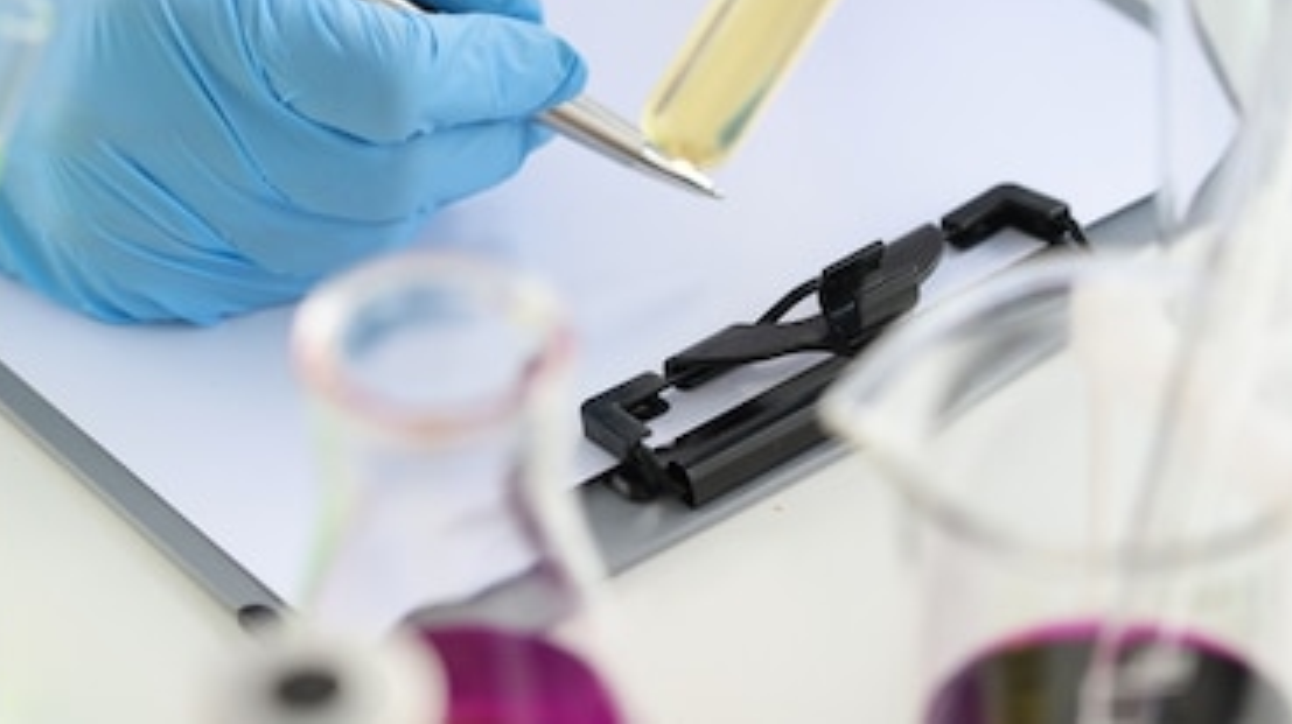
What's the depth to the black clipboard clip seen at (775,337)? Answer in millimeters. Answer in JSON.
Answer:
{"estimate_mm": 806}
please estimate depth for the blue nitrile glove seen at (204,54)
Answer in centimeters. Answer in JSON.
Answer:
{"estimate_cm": 81.7}
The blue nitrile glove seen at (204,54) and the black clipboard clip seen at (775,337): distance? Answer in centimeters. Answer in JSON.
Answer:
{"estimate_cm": 10.7}
